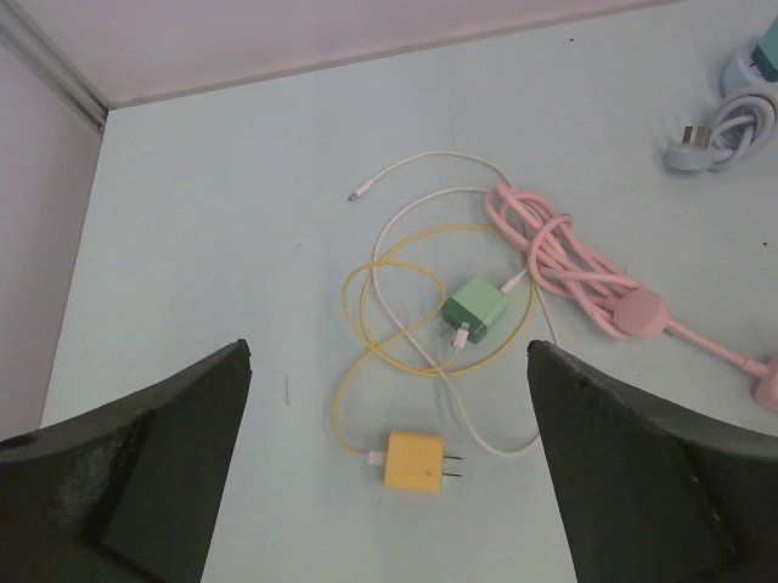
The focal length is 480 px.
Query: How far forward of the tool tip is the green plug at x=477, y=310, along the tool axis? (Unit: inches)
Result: 6.2 in
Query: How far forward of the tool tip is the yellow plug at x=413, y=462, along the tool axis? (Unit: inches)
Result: 1.9 in
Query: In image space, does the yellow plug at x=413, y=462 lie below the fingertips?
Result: yes
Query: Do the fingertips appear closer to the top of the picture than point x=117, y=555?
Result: yes
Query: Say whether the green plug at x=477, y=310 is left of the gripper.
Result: no
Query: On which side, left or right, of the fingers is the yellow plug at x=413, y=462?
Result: right
